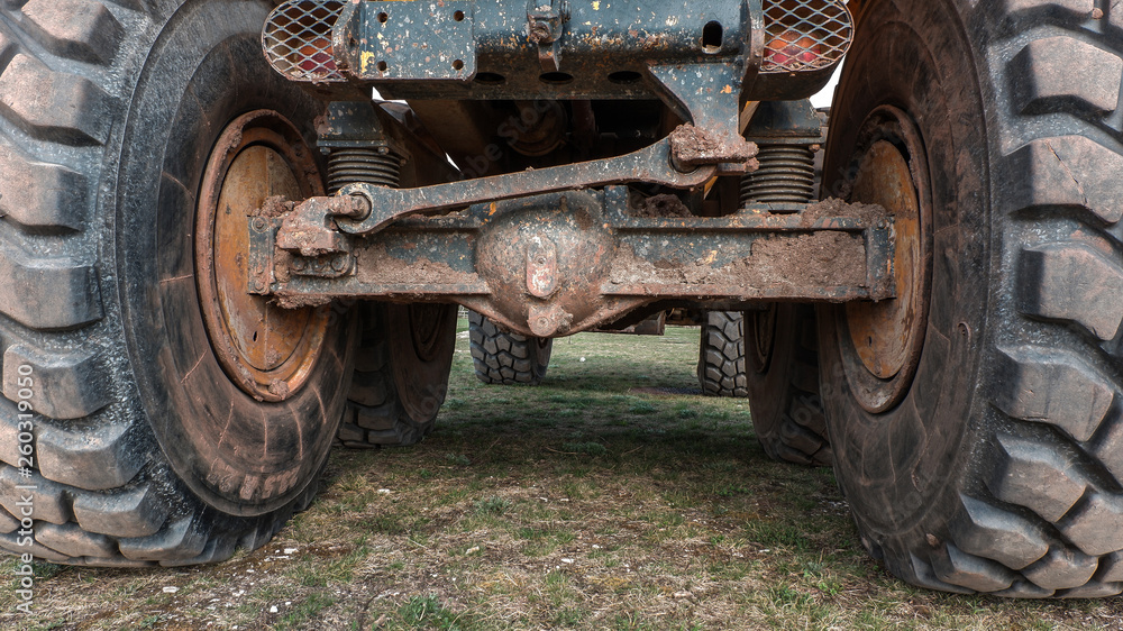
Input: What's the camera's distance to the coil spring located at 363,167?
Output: Approx. 1.95 meters
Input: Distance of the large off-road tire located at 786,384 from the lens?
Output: Approx. 2.66 meters
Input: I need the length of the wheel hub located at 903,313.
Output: Approx. 0.70 meters
